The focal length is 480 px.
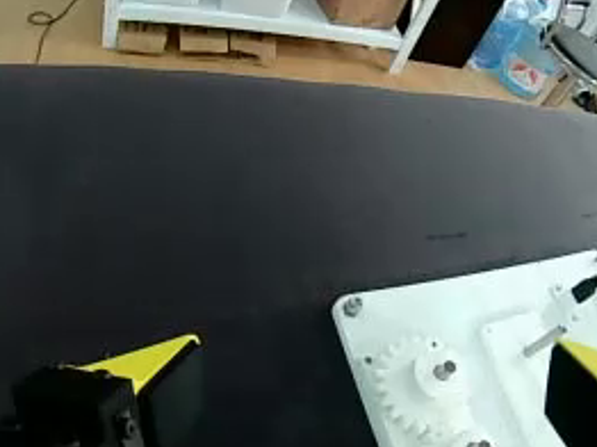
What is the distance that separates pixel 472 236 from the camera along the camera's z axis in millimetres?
387

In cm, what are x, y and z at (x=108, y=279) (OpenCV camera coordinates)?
(-11.5, 3.5, 27.3)

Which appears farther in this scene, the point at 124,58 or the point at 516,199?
the point at 124,58

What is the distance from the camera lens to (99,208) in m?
0.30

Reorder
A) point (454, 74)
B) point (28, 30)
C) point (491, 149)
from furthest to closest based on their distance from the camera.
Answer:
point (454, 74), point (28, 30), point (491, 149)

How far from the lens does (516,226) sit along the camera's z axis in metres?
0.41

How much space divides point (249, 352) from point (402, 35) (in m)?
1.61

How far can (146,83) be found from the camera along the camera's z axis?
1.231 feet

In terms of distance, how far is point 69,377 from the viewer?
0.08 meters

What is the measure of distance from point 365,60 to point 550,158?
4.401ft

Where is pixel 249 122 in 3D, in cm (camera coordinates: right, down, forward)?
(-4.1, -8.2, 38.6)

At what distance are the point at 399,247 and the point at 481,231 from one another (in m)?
0.09

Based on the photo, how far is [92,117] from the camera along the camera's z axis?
337 millimetres

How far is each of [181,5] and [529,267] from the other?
133.9cm

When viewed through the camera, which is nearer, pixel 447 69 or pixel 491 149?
pixel 491 149

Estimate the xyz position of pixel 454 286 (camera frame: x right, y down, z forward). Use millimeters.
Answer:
(114, 48, 341)

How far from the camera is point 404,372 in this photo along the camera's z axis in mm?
289

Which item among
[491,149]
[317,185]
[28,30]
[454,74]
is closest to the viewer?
[317,185]

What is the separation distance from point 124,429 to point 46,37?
1575 millimetres

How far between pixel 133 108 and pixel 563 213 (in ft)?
1.40

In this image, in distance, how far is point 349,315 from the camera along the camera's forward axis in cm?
30.6

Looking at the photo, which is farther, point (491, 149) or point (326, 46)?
point (326, 46)

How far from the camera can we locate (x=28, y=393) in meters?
0.07
